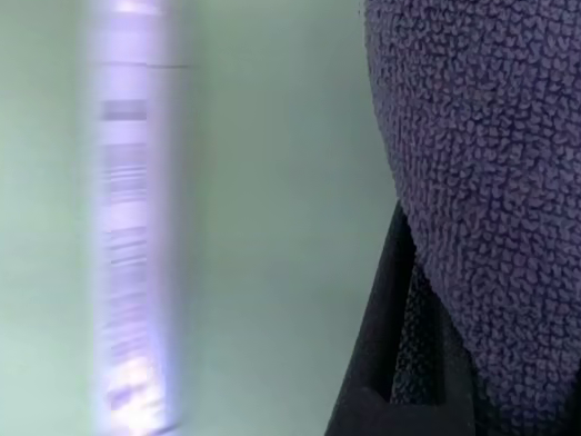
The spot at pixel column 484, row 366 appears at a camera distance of 8.2 cm.
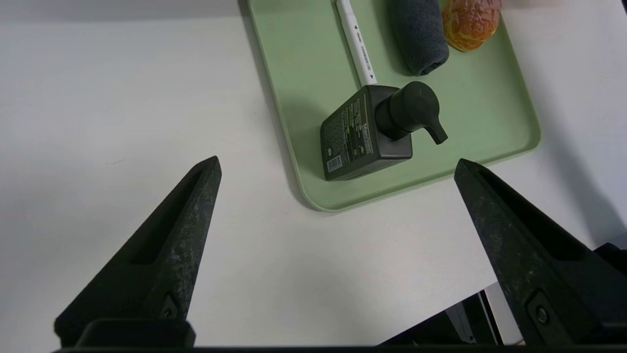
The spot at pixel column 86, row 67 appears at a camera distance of 27.2 cm.
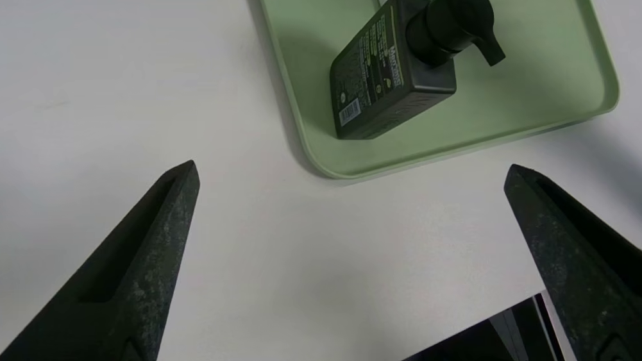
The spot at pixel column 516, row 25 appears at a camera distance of 42.5 cm.
